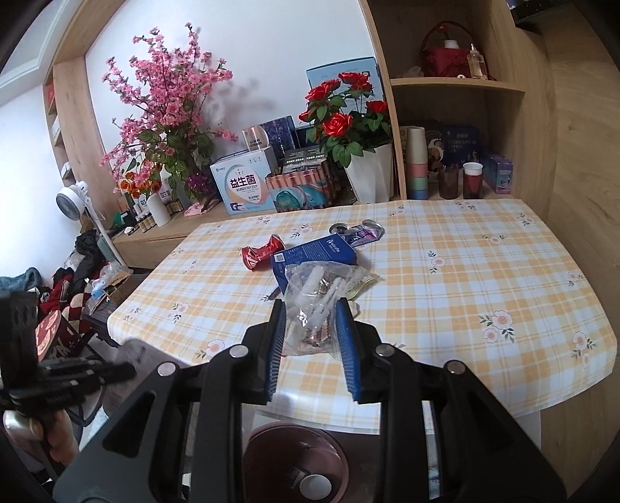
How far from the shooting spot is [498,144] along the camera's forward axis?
61.2 cm

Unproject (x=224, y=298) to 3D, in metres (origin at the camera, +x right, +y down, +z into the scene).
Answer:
(-0.187, 0.109, 0.487)

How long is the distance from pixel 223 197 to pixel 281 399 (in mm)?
871

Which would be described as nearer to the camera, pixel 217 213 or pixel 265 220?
pixel 265 220

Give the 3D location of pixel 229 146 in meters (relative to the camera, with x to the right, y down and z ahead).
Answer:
(-0.429, -0.534, 1.129)

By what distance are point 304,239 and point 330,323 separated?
19.29 inches

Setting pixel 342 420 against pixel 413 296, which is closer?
pixel 342 420

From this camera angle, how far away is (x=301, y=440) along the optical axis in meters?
0.49

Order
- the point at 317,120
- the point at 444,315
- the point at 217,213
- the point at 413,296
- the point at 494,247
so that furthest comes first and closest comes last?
the point at 217,213 → the point at 317,120 → the point at 494,247 → the point at 413,296 → the point at 444,315

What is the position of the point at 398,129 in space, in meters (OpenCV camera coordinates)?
(0.232, -0.314, 0.544)

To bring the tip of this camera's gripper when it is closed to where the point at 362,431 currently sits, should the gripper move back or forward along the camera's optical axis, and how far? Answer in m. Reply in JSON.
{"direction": "forward", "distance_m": 0.100}

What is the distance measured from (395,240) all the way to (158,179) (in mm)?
1182

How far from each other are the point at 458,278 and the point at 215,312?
0.48 metres

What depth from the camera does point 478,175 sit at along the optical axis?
56.6cm

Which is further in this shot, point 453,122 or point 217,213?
point 217,213

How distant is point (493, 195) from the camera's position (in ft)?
2.01

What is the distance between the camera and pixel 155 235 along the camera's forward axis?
113.3 cm

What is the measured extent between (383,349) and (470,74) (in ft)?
2.86

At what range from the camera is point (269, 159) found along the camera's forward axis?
82.5 cm

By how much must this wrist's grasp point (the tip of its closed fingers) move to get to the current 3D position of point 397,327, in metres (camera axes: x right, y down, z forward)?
(0.131, 0.083, 0.202)

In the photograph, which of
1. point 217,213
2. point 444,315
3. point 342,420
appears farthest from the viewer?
point 217,213

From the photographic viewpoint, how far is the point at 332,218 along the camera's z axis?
668 millimetres

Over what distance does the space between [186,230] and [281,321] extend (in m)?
1.10

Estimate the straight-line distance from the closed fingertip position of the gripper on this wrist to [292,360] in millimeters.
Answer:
240

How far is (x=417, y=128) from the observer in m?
0.57

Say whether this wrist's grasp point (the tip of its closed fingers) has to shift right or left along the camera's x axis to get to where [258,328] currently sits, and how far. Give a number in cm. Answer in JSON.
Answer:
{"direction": "left", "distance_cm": 2.3}

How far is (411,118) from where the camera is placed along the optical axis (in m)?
0.78
